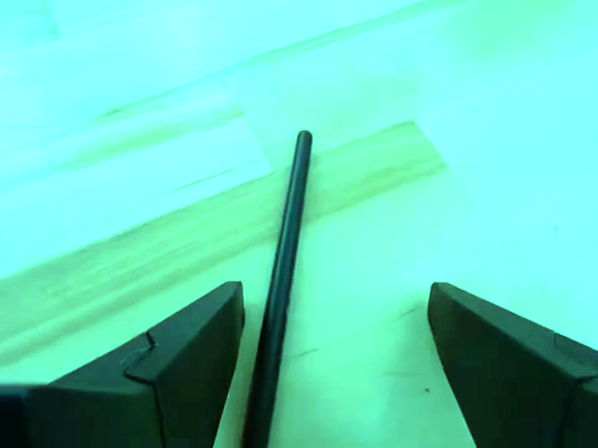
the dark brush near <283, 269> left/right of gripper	left
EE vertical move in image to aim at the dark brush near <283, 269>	up
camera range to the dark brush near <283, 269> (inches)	4
